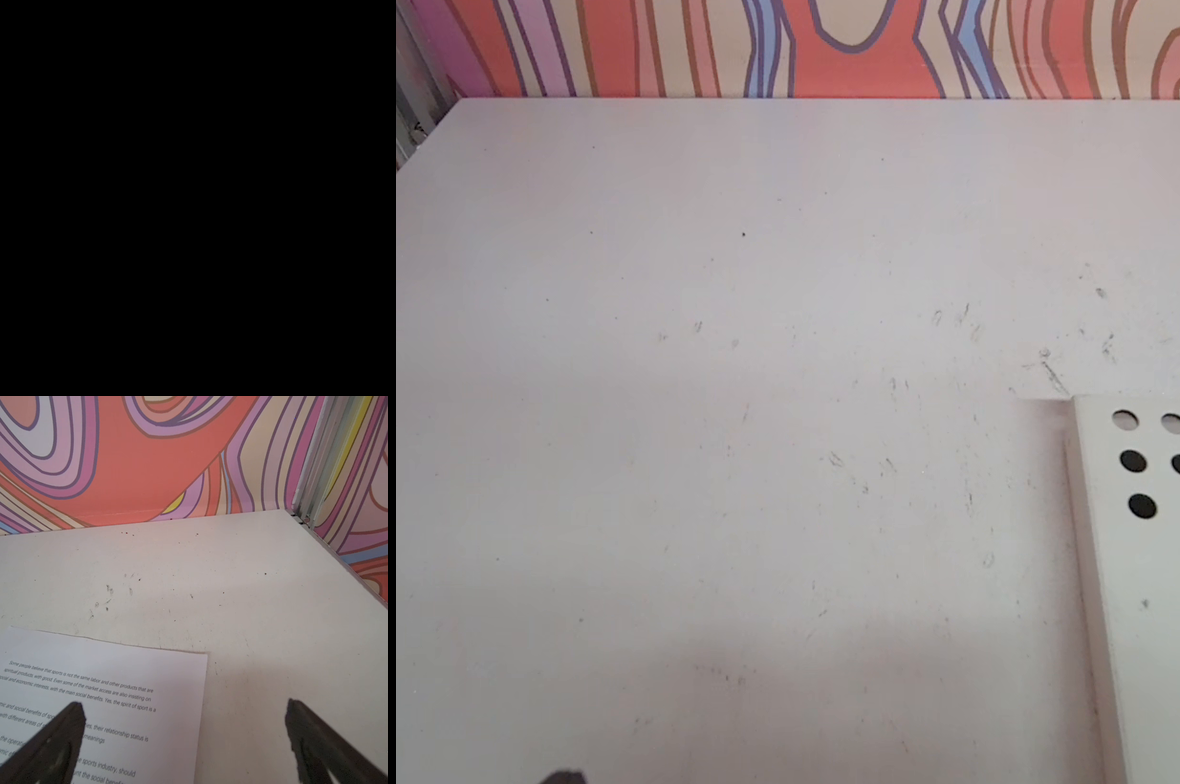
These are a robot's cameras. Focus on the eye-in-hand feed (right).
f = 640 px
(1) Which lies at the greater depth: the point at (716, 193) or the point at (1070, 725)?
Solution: The point at (716, 193), I'd say.
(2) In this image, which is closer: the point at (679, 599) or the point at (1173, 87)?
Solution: I'd say the point at (679, 599).
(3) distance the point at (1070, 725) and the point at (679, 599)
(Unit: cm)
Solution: Estimated: 11.1 cm.
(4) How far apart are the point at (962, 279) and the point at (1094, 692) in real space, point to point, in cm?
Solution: Straight line: 16.5 cm.
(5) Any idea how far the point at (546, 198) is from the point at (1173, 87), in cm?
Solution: Around 36.8 cm, point to point.
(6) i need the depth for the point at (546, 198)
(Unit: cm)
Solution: 34.0 cm, roughly.
